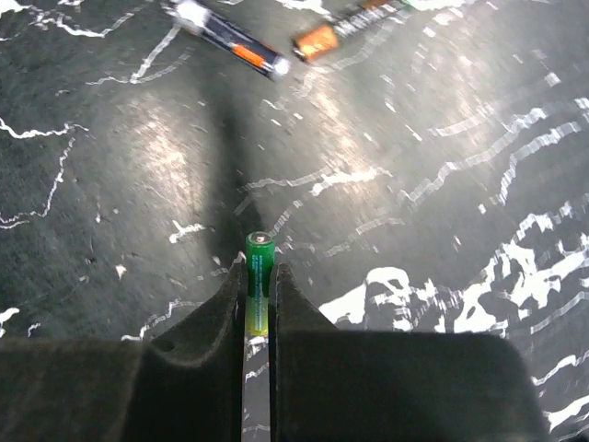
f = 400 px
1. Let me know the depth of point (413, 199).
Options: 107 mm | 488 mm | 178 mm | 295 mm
178 mm
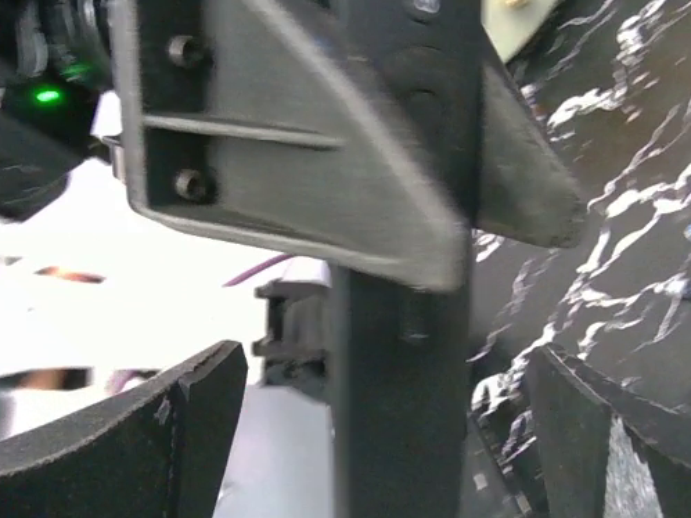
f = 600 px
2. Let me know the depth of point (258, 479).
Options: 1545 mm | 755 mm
755 mm
